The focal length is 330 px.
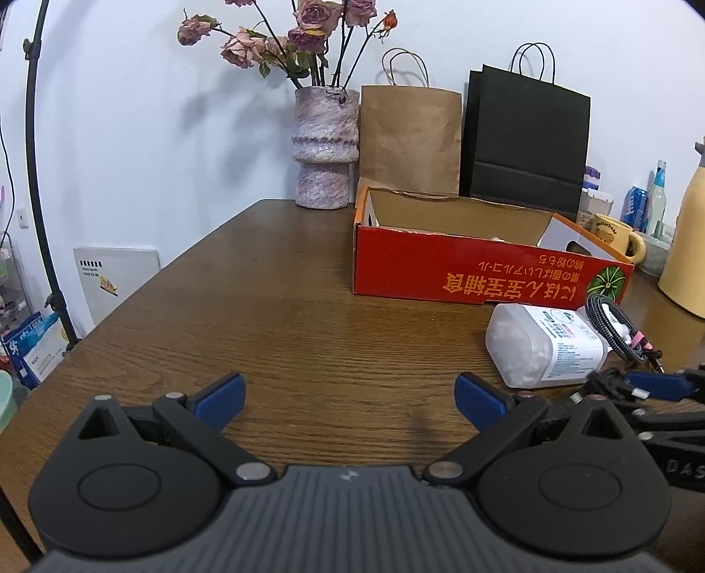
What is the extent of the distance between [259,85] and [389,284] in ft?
1.964

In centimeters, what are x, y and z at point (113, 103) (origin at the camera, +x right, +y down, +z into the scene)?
(-65.7, -52.8, 61.9)

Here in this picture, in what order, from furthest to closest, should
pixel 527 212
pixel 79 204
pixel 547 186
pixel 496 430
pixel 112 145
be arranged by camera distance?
1. pixel 79 204
2. pixel 112 145
3. pixel 547 186
4. pixel 527 212
5. pixel 496 430

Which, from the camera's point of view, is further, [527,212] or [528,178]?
[528,178]

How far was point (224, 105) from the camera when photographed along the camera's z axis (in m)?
0.633

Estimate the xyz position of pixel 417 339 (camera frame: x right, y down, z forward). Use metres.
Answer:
(0.054, 0.036, 0.260)

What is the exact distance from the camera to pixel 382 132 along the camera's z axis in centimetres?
59.5

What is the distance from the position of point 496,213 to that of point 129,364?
0.518m

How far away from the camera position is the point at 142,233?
2.623 feet

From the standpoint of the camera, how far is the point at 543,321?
0.208 metres

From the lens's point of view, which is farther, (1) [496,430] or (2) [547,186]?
(2) [547,186]

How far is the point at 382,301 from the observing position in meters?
0.313

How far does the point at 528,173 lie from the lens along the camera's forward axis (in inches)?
21.25

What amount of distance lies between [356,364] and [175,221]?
2.499ft

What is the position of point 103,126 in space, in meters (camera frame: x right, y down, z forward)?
(-0.707, -0.480, 0.647)

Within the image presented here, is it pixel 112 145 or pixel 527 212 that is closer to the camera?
pixel 527 212

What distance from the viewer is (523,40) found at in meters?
0.492

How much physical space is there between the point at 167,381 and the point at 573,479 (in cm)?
22.8

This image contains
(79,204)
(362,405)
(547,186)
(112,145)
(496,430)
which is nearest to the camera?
(496,430)

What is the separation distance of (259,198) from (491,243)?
598 millimetres

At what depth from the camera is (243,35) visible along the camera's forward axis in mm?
383

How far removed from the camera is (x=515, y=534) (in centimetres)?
3.8

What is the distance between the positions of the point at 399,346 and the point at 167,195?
777 millimetres
